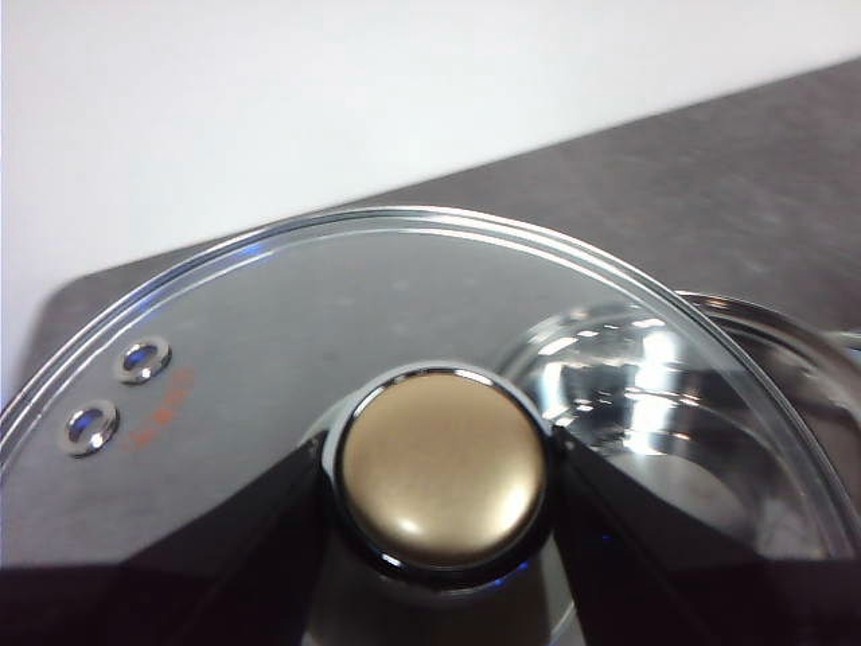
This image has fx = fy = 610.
How far apart are the lid at (180, 417) and the smooth round knob at (444, 474) in real space, point to point?
=> 0.104 meters or so.
Edge to edge, how wide is the smooth round knob at (444, 474)?
=> It's about 0.036 meters across.
Which one's nearer, the smooth round knob at (444, 474) or the lid at (180, 417)?
=> Pretty sure it's the smooth round knob.
